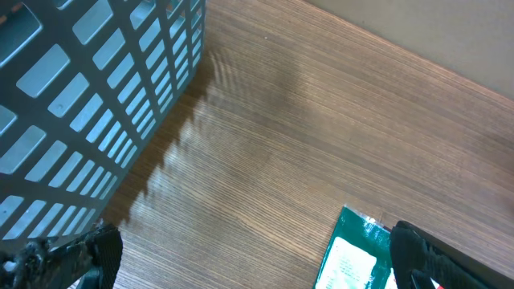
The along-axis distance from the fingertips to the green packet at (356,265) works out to 13.9 cm.
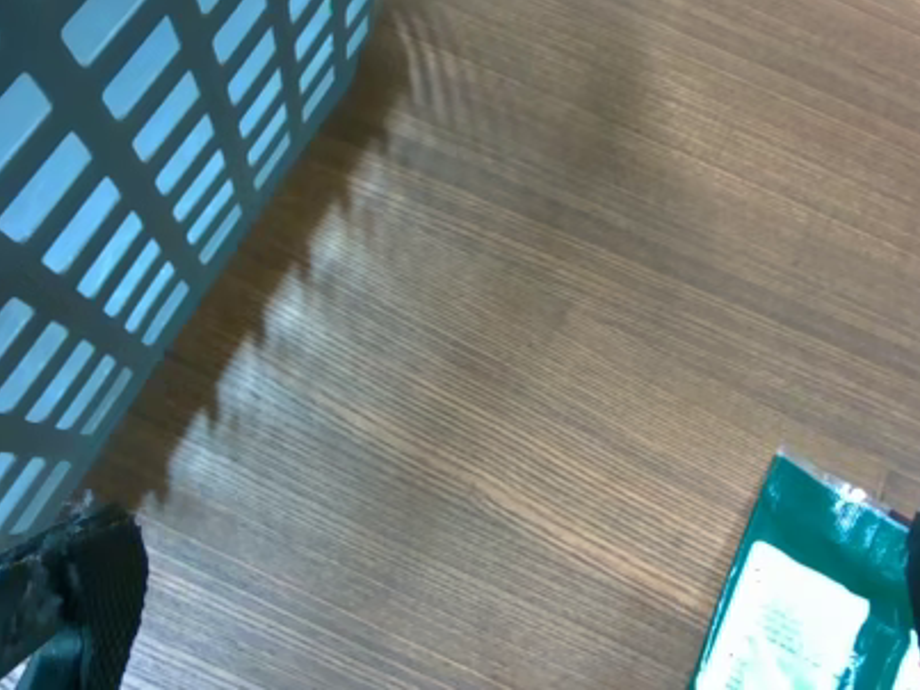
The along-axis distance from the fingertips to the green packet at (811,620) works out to 13.9 cm.
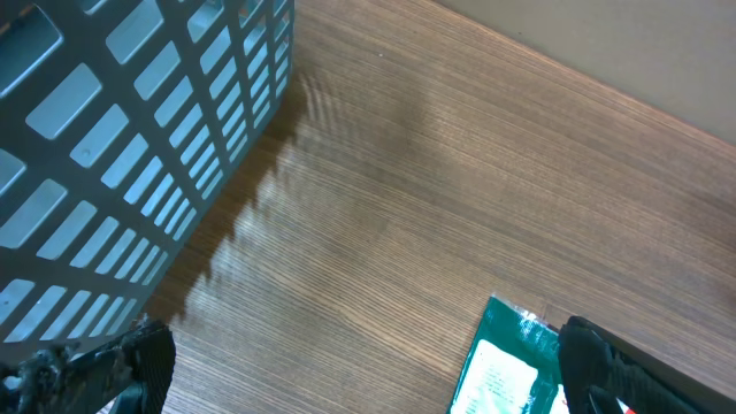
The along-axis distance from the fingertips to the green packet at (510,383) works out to 13.7 cm.
